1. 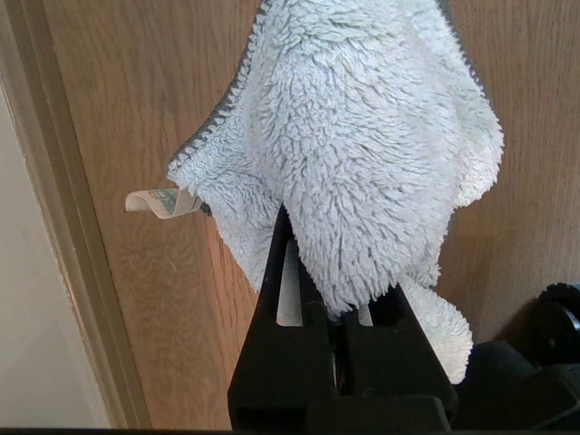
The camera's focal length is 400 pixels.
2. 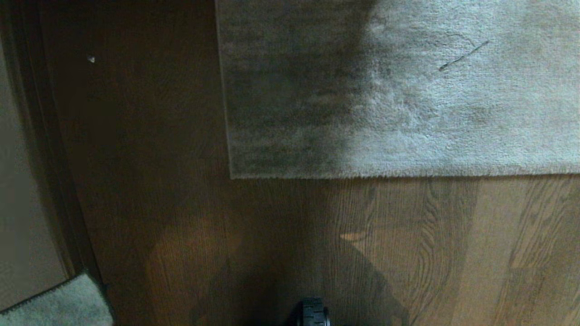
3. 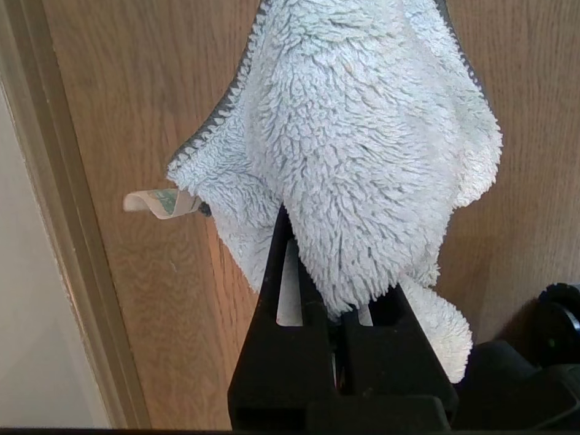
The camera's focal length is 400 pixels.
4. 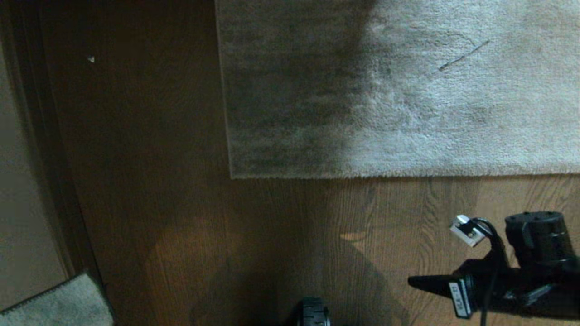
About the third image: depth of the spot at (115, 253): 20.3 inches.
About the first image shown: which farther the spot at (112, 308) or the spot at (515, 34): The spot at (112, 308).
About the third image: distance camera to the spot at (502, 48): 16.5 inches.
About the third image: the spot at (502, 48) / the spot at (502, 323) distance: 14.0 inches.
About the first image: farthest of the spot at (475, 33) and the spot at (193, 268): The spot at (193, 268).
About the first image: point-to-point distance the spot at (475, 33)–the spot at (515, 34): 1.6 inches.
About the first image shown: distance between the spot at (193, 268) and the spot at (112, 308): 4.8 inches.
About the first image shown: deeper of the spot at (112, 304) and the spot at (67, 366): The spot at (112, 304).
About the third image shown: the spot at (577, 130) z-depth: 17.8 inches.
